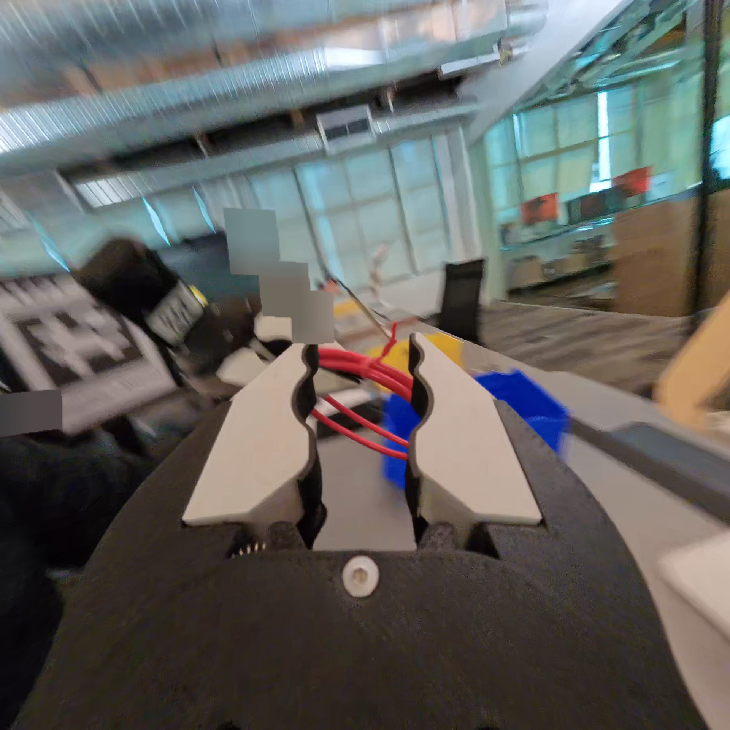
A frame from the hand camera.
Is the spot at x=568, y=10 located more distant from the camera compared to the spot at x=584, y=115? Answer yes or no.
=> No.
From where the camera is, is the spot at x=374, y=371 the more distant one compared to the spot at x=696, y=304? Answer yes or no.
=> No.
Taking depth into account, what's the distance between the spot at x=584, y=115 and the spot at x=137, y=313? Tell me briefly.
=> Roughly 6.78 metres.
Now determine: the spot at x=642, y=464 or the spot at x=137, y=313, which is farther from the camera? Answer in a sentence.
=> I think the spot at x=642, y=464.
